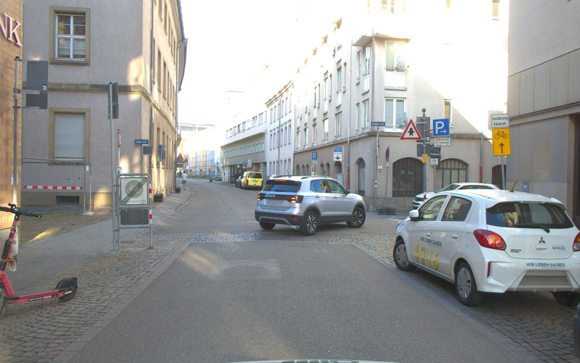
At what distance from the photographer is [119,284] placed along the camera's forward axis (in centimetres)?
719

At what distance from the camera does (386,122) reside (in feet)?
77.4

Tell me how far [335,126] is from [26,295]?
2578 centimetres

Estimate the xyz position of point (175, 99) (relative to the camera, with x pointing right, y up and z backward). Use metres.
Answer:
(-10.03, 6.27, -40.86)

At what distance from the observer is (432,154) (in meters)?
23.5

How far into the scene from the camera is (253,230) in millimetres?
13816

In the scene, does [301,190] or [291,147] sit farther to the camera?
[291,147]

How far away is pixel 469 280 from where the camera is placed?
644 cm

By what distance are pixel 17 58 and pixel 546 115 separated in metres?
11.0

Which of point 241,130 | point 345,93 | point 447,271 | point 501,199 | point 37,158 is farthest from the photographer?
point 241,130

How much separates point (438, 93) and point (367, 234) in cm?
1242

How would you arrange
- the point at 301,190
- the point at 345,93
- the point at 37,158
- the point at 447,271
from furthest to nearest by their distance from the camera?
the point at 345,93 > the point at 37,158 > the point at 301,190 > the point at 447,271

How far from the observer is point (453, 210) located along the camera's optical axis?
7.29 metres

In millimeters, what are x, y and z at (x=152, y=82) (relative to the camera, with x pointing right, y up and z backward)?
(-7134, 4609, -24510)

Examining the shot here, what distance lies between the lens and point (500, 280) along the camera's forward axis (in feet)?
19.7

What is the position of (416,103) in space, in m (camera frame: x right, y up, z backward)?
(5.91, 3.45, -23.66)

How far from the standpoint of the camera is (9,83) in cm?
992

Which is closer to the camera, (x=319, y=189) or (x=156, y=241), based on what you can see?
(x=156, y=241)

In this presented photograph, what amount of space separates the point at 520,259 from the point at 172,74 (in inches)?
1360

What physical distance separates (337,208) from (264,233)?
246 centimetres

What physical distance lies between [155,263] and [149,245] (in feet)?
8.61

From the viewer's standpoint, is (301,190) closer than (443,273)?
No

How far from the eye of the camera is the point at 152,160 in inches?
962
